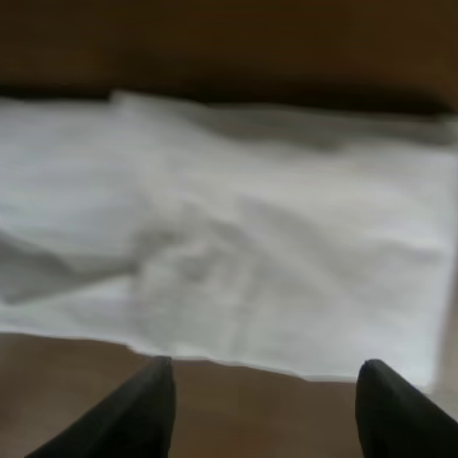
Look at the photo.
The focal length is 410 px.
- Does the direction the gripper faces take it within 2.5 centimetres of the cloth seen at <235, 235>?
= No.
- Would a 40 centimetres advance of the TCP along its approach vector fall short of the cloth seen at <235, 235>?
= No.
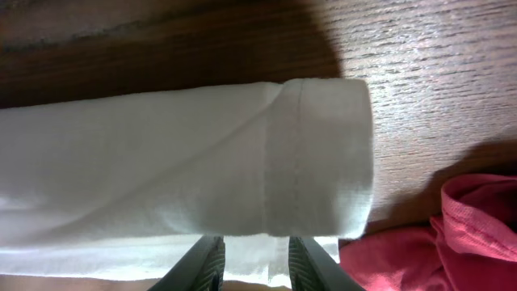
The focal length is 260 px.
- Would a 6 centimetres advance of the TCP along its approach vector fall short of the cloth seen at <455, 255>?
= No.
